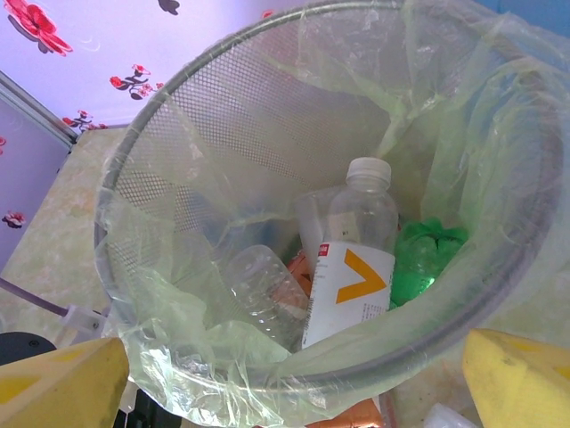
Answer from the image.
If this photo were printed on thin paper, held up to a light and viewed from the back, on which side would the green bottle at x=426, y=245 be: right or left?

left

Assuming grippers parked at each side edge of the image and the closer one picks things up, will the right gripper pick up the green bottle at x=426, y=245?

yes

